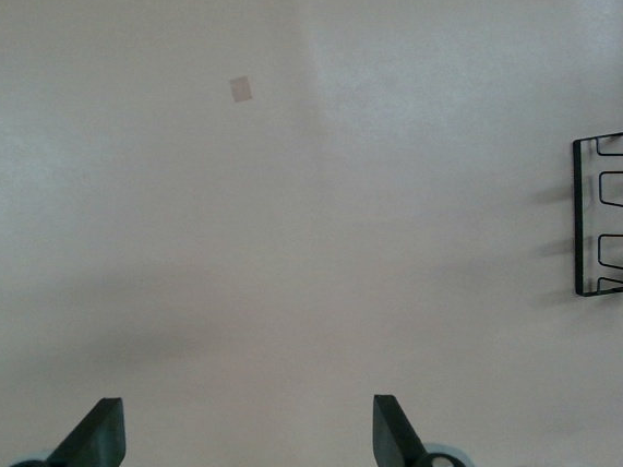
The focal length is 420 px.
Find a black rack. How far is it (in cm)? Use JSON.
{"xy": [599, 217], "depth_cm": 60.2}
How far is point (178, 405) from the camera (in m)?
0.62
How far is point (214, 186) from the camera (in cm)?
56.9
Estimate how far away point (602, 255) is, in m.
0.61
